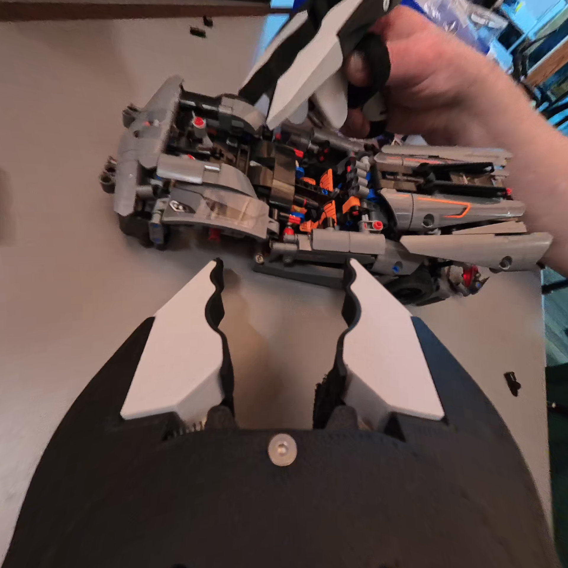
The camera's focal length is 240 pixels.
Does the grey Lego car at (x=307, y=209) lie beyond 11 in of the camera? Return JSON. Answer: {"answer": false}
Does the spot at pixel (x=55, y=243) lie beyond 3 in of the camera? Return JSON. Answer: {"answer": true}
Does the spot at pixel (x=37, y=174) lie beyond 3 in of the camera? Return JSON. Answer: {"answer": true}
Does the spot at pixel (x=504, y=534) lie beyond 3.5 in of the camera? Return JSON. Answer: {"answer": false}
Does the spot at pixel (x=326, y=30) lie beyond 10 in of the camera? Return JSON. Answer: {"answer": false}
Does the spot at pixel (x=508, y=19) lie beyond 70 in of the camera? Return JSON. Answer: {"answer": true}
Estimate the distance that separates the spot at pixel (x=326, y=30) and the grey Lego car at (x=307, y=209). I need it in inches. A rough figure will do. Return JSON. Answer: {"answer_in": 4}
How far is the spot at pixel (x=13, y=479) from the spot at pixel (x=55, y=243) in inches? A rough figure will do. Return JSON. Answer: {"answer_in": 4}
